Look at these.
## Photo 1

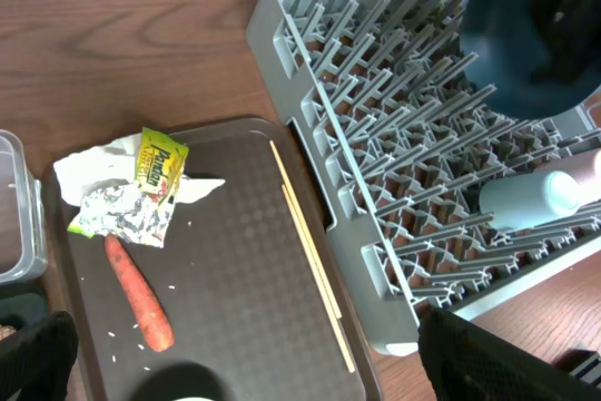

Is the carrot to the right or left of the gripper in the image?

left

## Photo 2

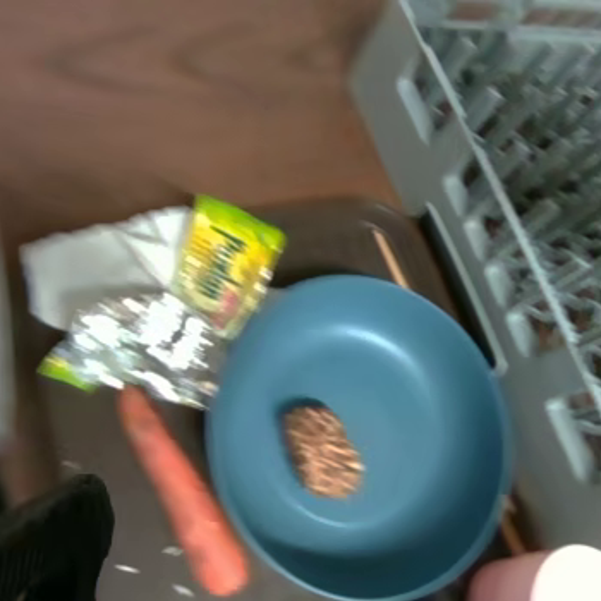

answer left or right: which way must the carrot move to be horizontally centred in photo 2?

right

